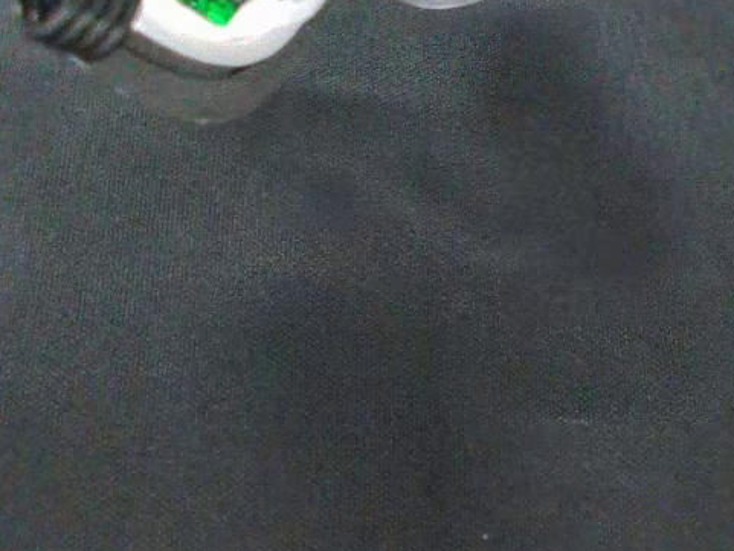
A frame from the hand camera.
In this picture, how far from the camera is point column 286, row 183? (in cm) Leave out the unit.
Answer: 16.2
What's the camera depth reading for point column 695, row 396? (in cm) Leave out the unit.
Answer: 15.5
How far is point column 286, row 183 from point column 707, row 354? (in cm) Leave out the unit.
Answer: 7.8
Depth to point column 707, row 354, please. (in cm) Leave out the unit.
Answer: 15.8
